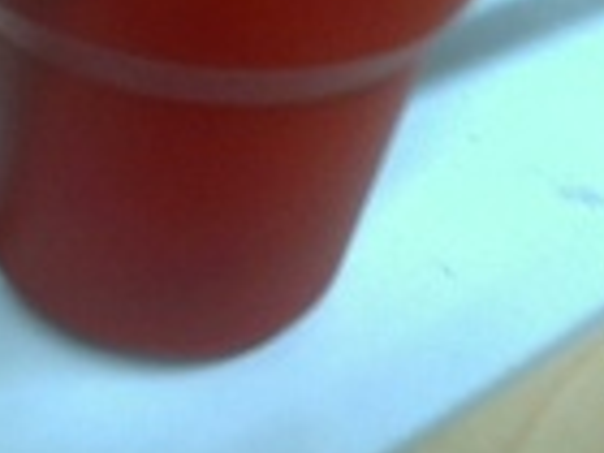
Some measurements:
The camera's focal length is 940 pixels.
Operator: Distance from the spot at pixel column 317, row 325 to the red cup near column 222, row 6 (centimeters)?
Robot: 8.9 cm
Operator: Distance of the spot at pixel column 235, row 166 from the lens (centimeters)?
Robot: 13.1 cm
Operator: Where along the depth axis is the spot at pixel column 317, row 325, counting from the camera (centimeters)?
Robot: 18.3 cm
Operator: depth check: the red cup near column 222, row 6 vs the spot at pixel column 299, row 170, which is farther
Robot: The spot at pixel column 299, row 170
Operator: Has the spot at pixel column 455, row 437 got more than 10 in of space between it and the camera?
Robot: No
